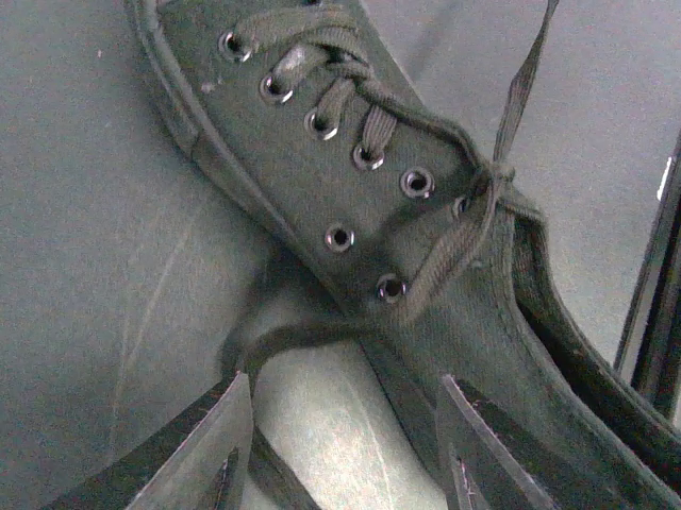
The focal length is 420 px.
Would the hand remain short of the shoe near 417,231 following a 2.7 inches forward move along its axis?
no
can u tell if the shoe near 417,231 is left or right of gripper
right
